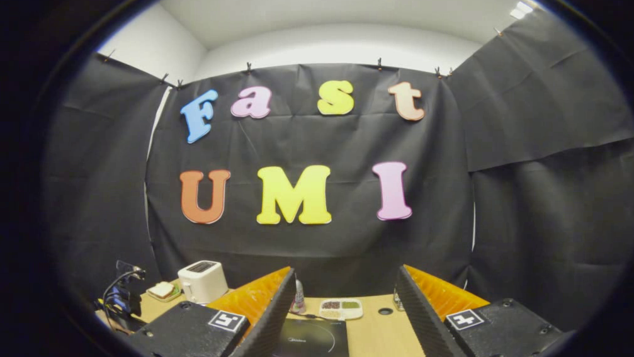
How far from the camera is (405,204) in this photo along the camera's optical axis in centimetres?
86.1

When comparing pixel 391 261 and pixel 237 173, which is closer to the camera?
pixel 391 261

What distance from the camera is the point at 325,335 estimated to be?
39.1 cm

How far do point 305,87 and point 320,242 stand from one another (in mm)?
957

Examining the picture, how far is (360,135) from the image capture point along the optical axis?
38.05 inches

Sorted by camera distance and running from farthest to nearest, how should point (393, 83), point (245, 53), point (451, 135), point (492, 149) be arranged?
point (245, 53)
point (393, 83)
point (451, 135)
point (492, 149)

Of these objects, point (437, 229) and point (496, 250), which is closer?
point (496, 250)

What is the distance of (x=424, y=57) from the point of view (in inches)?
44.11

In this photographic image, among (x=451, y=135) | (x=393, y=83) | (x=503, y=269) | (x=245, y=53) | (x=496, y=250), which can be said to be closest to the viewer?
(x=503, y=269)

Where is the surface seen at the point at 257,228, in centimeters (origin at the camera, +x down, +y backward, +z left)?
(26.2, -90.6, 29.1)

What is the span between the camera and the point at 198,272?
594mm

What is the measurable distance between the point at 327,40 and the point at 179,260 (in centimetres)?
197.6

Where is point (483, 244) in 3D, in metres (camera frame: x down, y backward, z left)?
(0.345, -0.654, -0.777)

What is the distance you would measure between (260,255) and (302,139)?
2.209 feet

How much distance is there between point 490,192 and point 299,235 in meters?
0.924

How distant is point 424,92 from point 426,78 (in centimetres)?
16.9

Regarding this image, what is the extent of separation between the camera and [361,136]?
964 mm

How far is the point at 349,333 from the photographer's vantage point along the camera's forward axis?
16.99 inches

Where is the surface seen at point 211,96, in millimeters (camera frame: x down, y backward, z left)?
(-582, -1034, 670)

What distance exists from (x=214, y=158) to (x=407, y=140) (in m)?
1.001

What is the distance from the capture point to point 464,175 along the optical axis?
83.2 cm

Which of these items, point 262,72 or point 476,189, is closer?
point 476,189

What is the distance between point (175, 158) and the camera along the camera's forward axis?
0.912 metres
